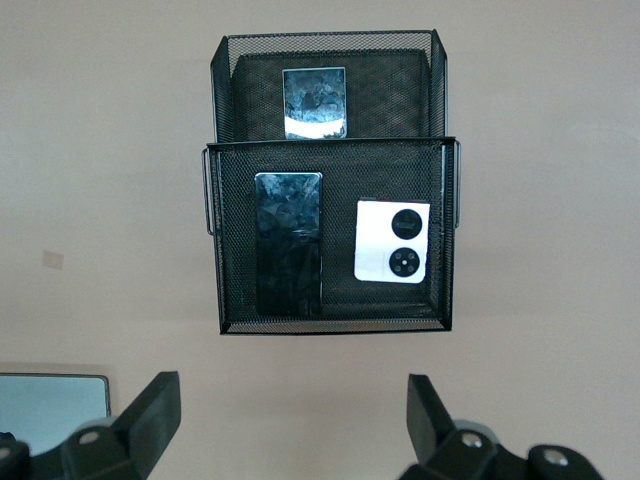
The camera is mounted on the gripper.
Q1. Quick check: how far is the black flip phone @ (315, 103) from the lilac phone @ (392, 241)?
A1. Approximately 18.4 cm.

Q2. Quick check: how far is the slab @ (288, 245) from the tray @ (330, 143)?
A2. Approximately 11.6 cm.

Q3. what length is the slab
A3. Approximately 15.6 cm.

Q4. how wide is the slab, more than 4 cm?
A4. Yes.

